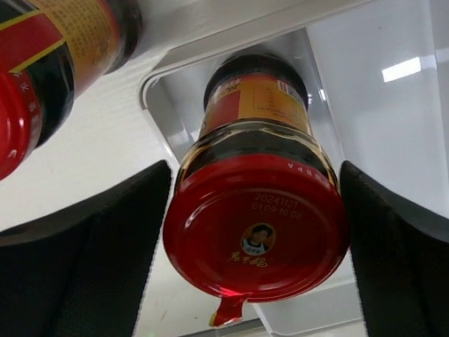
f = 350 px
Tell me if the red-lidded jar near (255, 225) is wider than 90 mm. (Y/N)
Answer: N
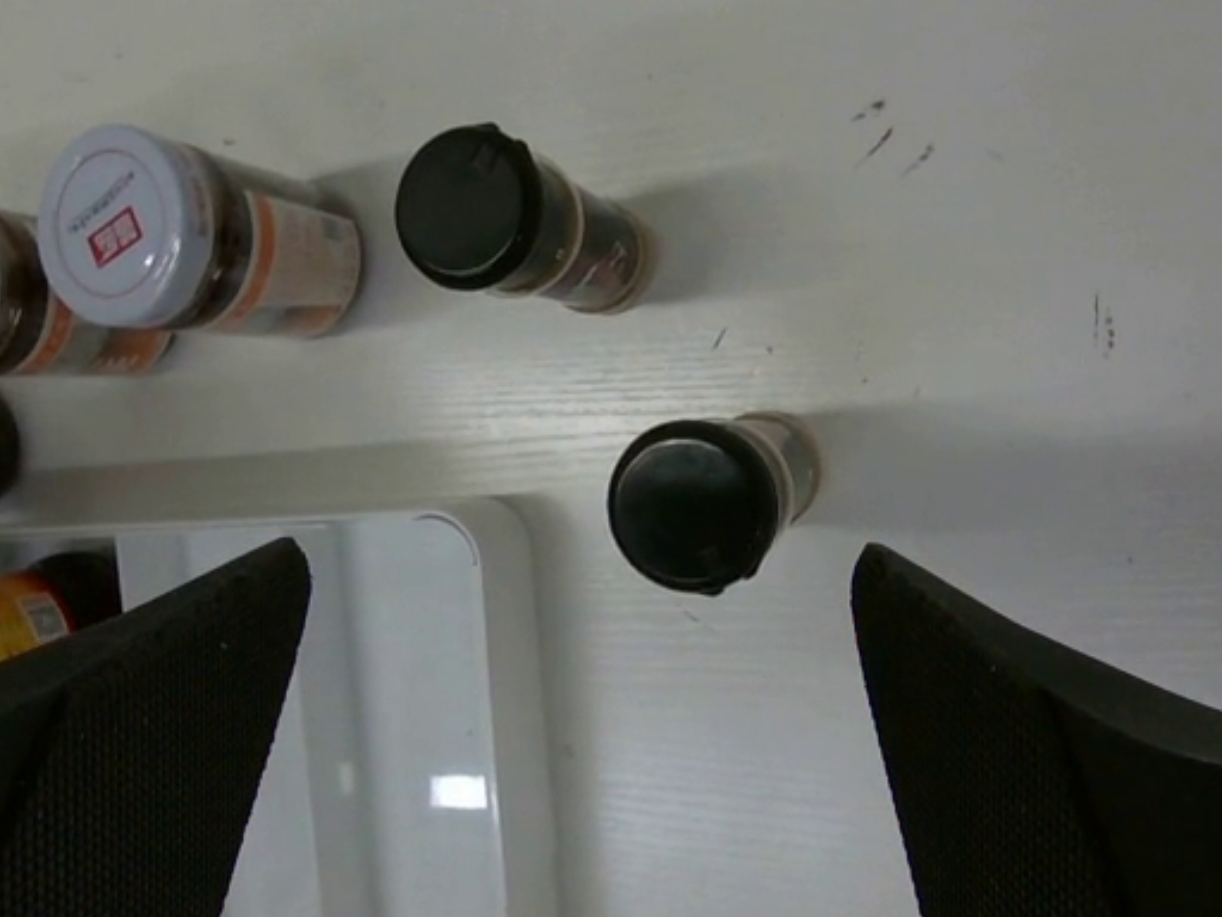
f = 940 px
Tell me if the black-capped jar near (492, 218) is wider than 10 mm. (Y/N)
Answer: Y
